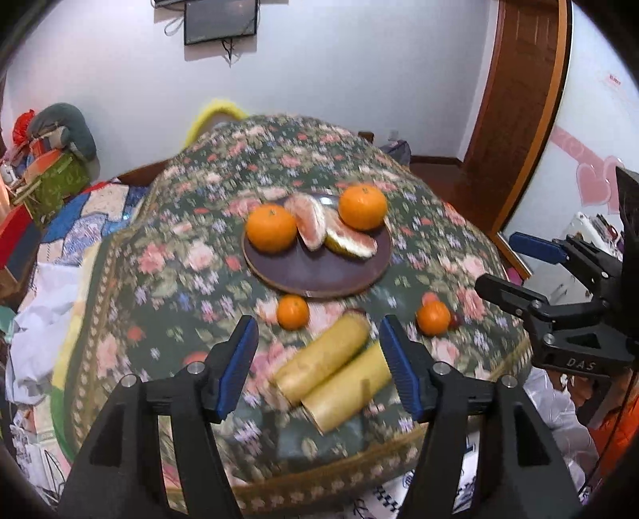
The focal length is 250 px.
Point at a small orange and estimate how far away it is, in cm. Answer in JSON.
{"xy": [294, 314], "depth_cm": 23.0}
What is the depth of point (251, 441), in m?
0.152
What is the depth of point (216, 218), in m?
0.346
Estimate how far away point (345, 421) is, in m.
0.171
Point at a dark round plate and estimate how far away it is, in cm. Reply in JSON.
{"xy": [324, 274], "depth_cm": 29.2}
